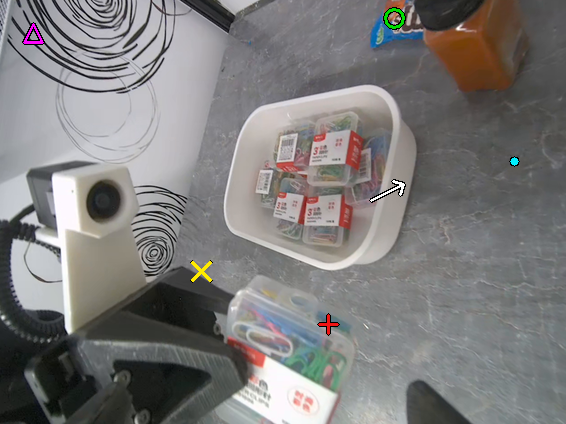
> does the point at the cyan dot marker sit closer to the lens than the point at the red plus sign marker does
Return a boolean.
False
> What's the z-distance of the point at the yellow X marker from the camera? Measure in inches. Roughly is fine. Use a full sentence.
The depth of the point at the yellow X marker is 23 inches.
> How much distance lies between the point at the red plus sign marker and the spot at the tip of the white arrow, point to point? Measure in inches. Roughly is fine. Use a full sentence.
Measured in 3D, the distance from the point at the red plus sign marker to the spot at the tip of the white arrow is 7 inches.
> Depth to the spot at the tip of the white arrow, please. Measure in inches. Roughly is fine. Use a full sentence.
Looking through the camera, the spot at the tip of the white arrow is about 11 inches away.
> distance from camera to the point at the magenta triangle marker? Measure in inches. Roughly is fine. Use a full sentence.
The photo places the point at the magenta triangle marker at a depth of 20 inches.
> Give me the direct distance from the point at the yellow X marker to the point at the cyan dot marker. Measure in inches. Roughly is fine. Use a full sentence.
The real-world distance between the point at the yellow X marker and the point at the cyan dot marker is approximately 19 inches.
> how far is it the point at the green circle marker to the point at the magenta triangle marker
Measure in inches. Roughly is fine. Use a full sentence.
In the real scene, the point at the green circle marker and the point at the magenta triangle marker are separated by 24 inches, point to point.
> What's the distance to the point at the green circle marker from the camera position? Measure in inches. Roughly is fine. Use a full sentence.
The camera's distance to the point at the green circle marker comes out to 13 inches.
